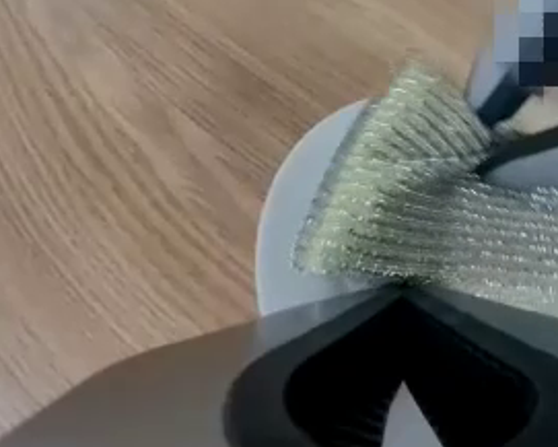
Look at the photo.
**Question:** What depth would a depth sensor at the camera report for point (456, 5)?
**Answer:** approximately 0.173 meters

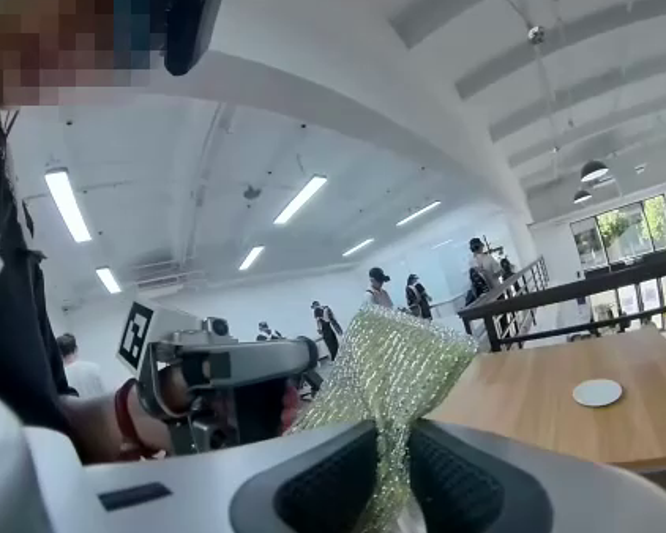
**Question:** What depth would a depth sensor at the camera report for point (579, 229)?
**Answer:** approximately 4.529 meters

